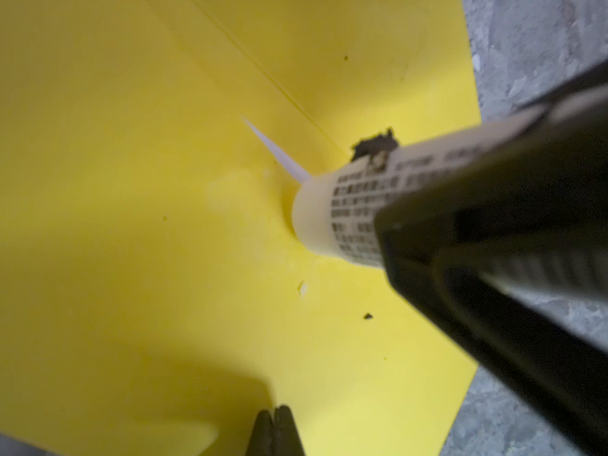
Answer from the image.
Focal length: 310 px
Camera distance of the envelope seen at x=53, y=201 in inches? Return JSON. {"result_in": 2.7}
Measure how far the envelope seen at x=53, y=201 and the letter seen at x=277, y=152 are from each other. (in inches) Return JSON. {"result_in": 2.3}
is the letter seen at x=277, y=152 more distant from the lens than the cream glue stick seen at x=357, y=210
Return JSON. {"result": true}
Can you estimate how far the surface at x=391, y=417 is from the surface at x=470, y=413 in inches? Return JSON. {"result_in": 1.8}
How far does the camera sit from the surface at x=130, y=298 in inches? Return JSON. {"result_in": 3.0}
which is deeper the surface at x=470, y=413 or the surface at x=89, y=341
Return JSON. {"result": "surface at x=470, y=413"}
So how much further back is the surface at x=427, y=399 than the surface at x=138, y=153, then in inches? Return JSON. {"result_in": 2.0}
